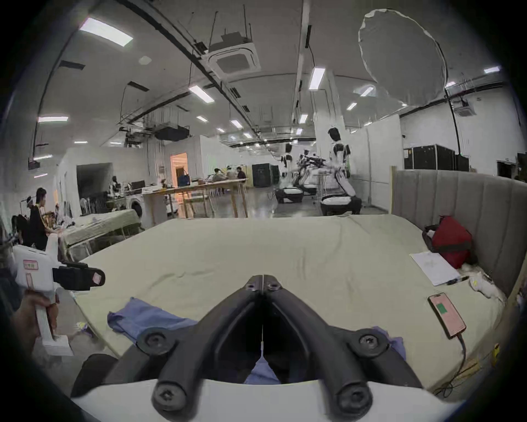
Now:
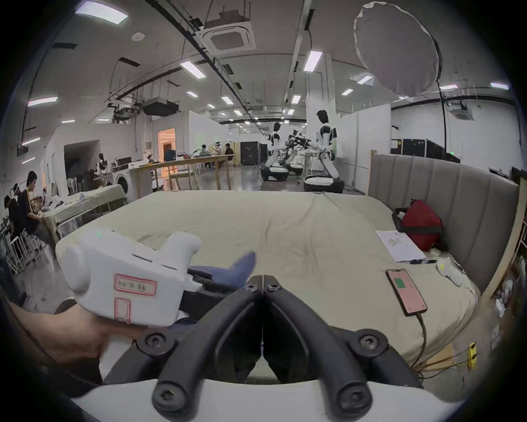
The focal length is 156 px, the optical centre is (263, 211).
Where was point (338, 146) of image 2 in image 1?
[352, 163]
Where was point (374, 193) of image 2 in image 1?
[398, 211]
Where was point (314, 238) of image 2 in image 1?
[353, 270]
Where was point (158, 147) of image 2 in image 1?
[171, 171]
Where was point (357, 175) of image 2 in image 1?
[373, 191]
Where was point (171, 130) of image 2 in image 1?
[183, 154]
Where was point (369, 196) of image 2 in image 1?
[393, 214]
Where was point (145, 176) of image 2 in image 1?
[159, 201]
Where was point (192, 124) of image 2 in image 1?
[203, 148]
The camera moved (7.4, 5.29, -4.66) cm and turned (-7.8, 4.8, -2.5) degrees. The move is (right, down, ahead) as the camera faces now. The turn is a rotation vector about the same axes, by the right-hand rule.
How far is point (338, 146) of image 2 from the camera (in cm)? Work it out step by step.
Same point in image 1: (352, 163)
Lens distortion: too large to triangulate
Depth: about 312.3 cm
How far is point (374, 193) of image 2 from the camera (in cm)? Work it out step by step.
Same point in image 1: (398, 211)
Lens distortion: too large to triangulate
Depth: about 96.2 cm
